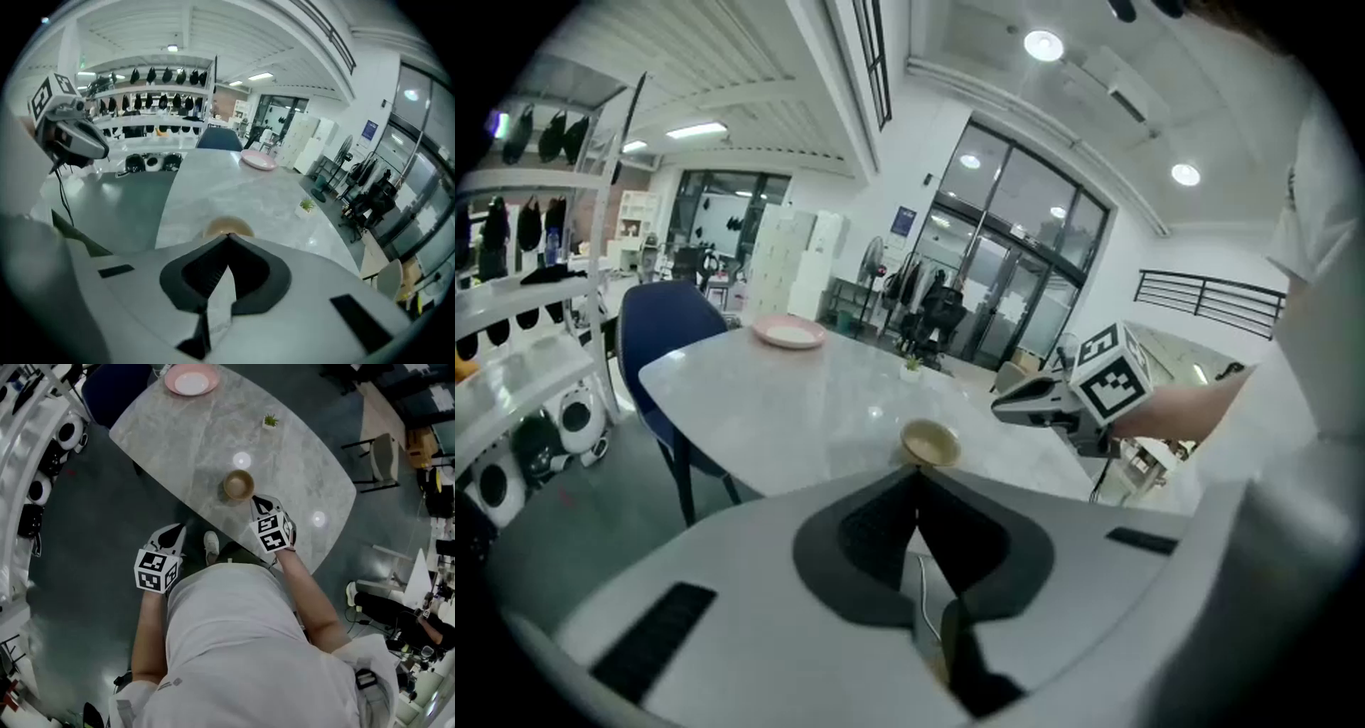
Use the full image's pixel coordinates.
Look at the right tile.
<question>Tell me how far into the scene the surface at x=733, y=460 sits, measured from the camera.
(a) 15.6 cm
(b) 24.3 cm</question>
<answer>(b)</answer>
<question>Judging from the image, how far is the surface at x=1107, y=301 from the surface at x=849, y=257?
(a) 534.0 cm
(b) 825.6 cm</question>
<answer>(a)</answer>
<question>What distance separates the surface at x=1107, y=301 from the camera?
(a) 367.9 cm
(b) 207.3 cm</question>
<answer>(a)</answer>
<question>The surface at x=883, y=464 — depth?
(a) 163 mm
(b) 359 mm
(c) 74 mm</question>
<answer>(b)</answer>
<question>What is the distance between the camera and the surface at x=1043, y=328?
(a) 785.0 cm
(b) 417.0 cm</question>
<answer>(b)</answer>
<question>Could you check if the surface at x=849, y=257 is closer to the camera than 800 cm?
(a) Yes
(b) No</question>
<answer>(a)</answer>
